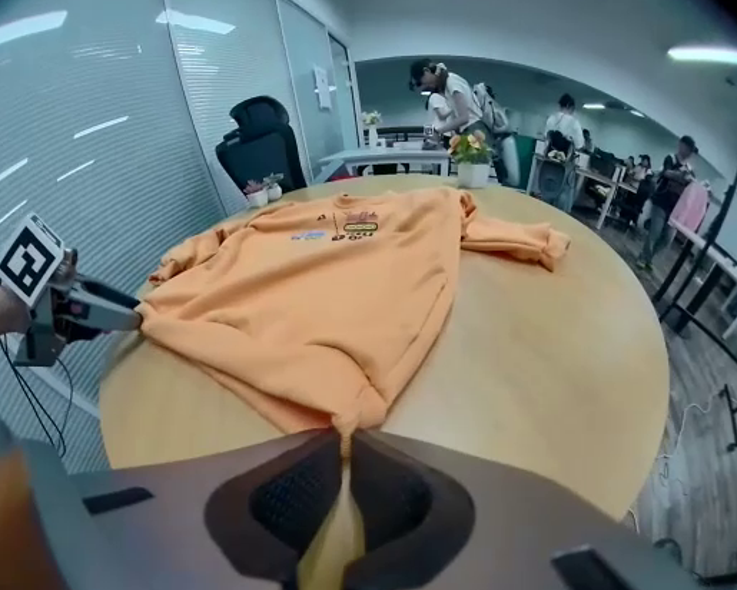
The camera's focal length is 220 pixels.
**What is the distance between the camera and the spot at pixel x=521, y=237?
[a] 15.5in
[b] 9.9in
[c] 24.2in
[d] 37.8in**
[b] 9.9in

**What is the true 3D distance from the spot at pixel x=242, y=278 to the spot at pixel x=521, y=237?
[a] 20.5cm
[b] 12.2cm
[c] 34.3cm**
[c] 34.3cm

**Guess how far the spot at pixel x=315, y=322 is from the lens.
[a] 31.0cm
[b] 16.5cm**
[b] 16.5cm

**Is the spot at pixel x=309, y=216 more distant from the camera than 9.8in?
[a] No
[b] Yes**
[b] Yes

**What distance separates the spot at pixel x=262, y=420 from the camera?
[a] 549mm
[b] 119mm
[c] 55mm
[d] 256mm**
[b] 119mm

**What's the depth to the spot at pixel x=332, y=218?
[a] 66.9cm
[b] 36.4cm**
[b] 36.4cm

